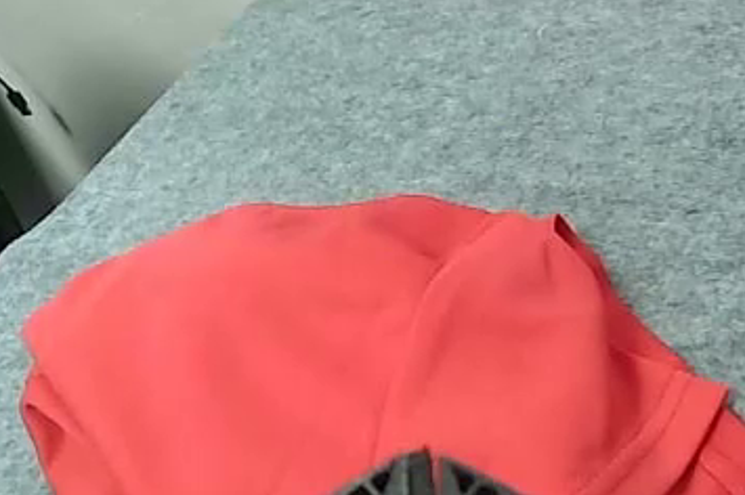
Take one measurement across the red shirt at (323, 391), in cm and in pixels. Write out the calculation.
Physical size ≈ 23.6 cm
Opposite edges: (25, 398), (716, 382)
Apparent size = √((716 − 25)² + (398 − 382)²) = 691 px
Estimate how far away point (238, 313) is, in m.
0.29
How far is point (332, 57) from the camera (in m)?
0.48
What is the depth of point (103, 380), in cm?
30.5
